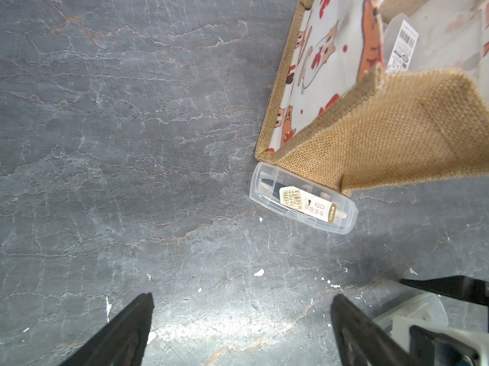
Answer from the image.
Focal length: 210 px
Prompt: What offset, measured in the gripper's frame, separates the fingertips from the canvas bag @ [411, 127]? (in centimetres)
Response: Estimate: 13.0 cm right, 5.4 cm up and 9.6 cm forward.

